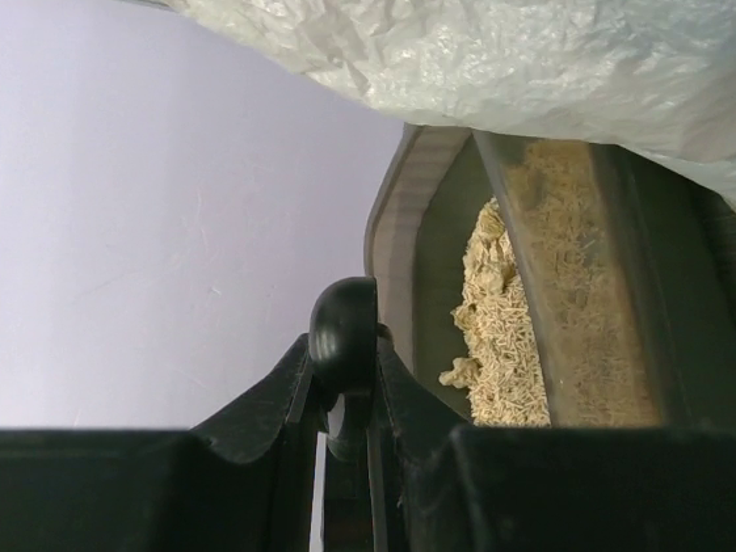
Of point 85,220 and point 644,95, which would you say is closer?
point 644,95

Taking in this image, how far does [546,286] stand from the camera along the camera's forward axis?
20.8 cm

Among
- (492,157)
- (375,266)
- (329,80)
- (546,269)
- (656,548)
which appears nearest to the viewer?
(656,548)

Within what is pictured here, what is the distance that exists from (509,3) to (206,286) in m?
0.705

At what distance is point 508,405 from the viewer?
0.344 meters

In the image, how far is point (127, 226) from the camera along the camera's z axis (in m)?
0.752

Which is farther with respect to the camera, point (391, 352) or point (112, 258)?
point (112, 258)

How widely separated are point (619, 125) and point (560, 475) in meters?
0.134

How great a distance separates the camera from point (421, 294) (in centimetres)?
45.2

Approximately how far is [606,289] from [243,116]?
2.327 ft

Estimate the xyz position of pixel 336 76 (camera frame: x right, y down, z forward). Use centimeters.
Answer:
(-1.1, -7.1, 18.5)

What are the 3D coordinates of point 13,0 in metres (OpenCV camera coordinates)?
(-0.511, -0.397, 0.726)

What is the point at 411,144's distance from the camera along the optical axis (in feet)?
1.120

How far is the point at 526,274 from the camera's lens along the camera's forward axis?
0.213m

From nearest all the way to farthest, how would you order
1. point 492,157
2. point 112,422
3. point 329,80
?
point 329,80
point 492,157
point 112,422

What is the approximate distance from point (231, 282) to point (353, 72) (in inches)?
25.38

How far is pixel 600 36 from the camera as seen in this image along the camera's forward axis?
128 mm

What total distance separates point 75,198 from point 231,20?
26.59 inches

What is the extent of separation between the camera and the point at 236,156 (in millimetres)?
795

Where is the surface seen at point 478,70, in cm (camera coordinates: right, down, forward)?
(3.2, -6.0, 15.2)

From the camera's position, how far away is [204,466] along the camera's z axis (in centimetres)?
4.0

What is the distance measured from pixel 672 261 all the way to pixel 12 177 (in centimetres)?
82.0
